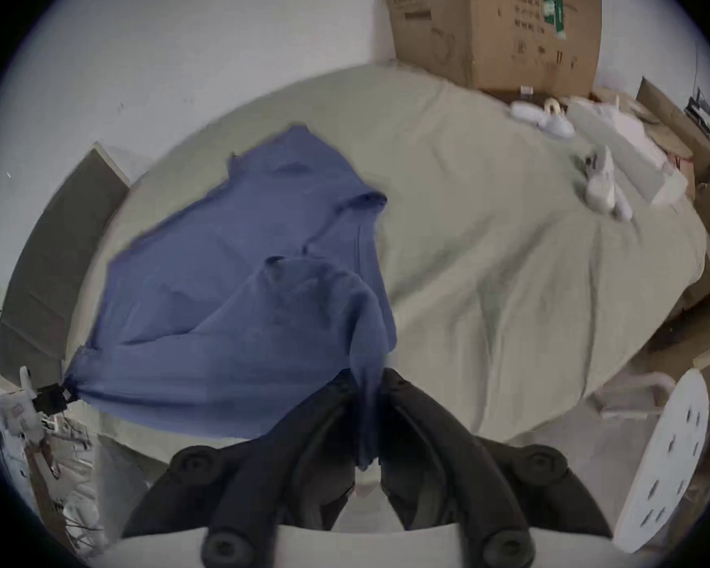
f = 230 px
Along the viewing direction, how far away is the spot at pixel [418, 345]?
Options: 0.353 meters | 0.173 meters | 0.721 meters
0.173 meters

Going by depth from the camera, is the spot at pixel [531, 170] the nearer one relative to the spot at pixel [335, 480]?
Options: No | Yes
No

Please report the distance between the lens and the spot at pixel [394, 122].
Options: 0.090 meters | 0.339 meters | 0.175 meters | 0.047 meters
0.339 meters

the camera and the spot at pixel [221, 159] more than 0.67 meters apart?
Options: No | Yes
No

